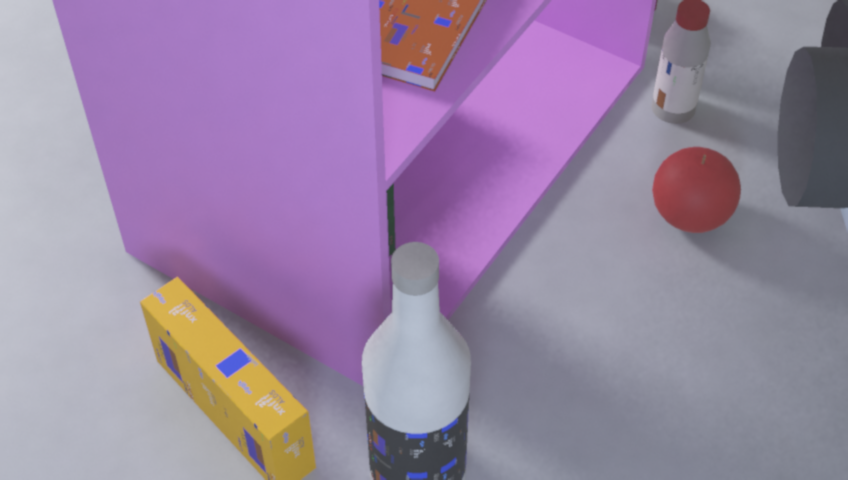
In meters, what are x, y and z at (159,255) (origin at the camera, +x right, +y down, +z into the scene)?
(-0.235, 0.014, 1.192)

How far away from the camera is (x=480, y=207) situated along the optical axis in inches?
49.11

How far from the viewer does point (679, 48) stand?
1252 mm

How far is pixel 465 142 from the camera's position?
129.7 centimetres

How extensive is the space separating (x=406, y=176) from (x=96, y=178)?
297mm

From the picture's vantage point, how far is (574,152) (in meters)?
1.292

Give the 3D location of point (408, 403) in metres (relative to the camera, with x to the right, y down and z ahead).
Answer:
(-0.011, 0.111, 0.911)

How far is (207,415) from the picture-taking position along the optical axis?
111.8 centimetres

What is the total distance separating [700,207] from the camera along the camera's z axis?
1.190 metres

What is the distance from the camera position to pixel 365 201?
933 millimetres

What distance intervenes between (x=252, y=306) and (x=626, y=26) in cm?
47.6

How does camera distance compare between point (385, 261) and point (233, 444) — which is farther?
point (233, 444)

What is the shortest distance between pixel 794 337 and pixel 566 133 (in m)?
0.297

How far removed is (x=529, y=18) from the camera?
102.3cm

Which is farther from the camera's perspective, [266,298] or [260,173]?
[266,298]

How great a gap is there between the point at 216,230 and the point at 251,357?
115 mm
